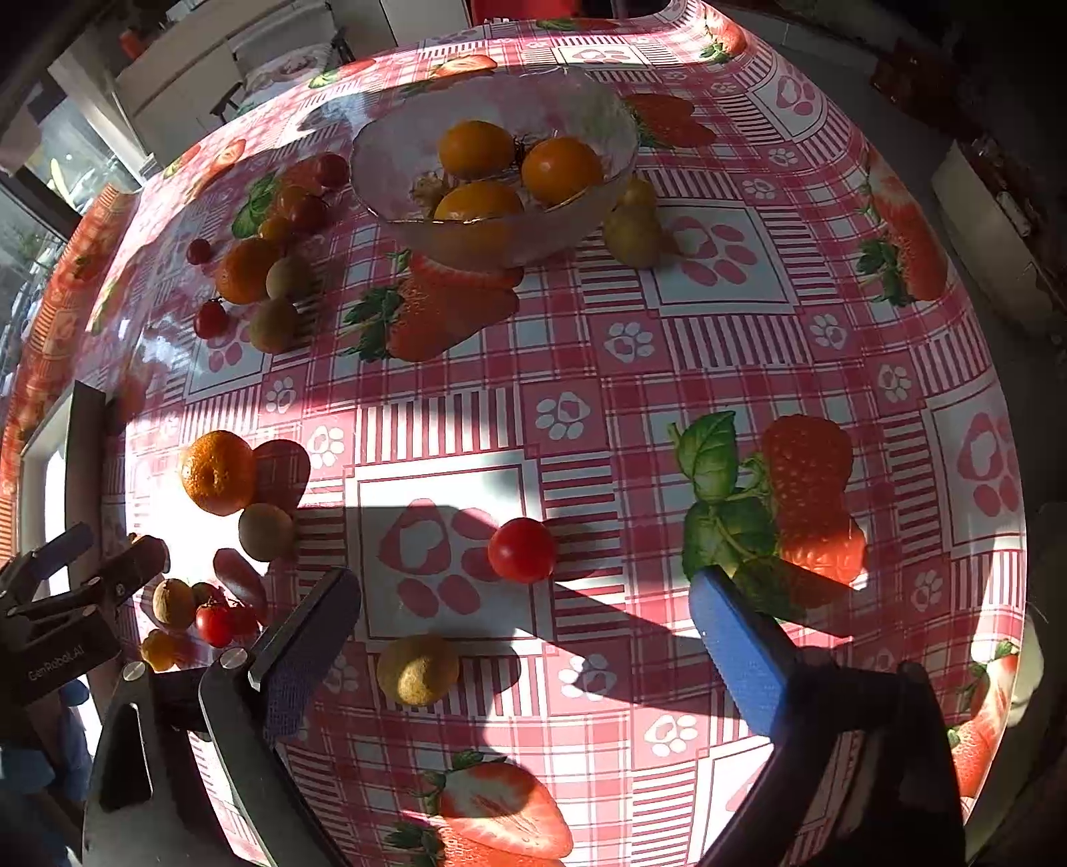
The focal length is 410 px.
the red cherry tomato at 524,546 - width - 0.021m
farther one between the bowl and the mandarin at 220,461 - the bowl
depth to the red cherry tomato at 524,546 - 0.123m
